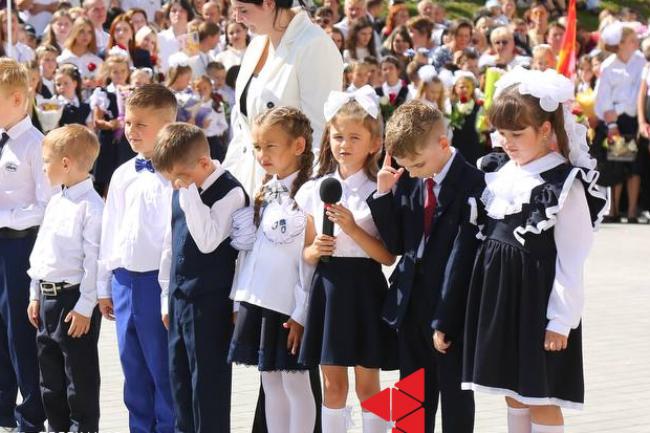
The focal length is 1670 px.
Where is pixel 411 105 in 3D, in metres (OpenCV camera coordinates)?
(0.34, -0.43, 6.53)

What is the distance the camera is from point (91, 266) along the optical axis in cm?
726

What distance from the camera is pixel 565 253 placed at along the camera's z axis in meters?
6.19

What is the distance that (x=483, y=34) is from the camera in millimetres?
18997

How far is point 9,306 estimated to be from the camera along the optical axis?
754 centimetres

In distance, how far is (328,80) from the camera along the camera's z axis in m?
7.30

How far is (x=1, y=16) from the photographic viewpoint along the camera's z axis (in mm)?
15811

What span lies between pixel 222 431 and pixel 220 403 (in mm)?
127

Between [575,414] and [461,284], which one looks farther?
[575,414]

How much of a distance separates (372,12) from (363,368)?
18.0m

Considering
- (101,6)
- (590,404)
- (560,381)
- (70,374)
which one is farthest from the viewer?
(101,6)

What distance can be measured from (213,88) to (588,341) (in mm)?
6827

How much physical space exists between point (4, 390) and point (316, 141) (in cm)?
187

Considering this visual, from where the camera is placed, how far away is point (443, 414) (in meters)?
6.57

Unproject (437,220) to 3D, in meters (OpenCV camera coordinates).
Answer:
(0.44, 0.02, 6.51)

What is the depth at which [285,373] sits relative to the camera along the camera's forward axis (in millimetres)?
6803

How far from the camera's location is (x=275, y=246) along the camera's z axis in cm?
678

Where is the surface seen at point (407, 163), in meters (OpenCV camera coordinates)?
(0.32, -0.21, 6.44)

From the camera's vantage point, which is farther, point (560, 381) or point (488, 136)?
point (488, 136)

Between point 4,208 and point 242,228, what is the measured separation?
1334 mm

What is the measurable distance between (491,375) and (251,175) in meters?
1.64

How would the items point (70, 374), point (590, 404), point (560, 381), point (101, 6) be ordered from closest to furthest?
1. point (560, 381)
2. point (70, 374)
3. point (590, 404)
4. point (101, 6)

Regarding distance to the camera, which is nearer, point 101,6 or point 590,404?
point 590,404
